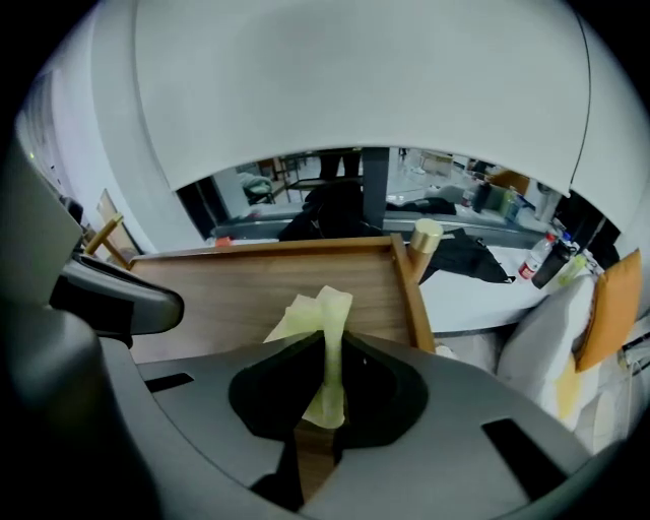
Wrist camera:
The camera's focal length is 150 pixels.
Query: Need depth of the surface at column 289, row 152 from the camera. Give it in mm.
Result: 360 mm.
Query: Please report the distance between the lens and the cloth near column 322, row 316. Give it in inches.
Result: 4.6 in.
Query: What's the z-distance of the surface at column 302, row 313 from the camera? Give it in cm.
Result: 12.6 cm.
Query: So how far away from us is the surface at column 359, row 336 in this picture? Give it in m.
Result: 0.096 m.
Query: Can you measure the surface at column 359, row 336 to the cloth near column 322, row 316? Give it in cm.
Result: 3.3 cm.
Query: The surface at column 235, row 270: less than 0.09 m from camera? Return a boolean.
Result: False
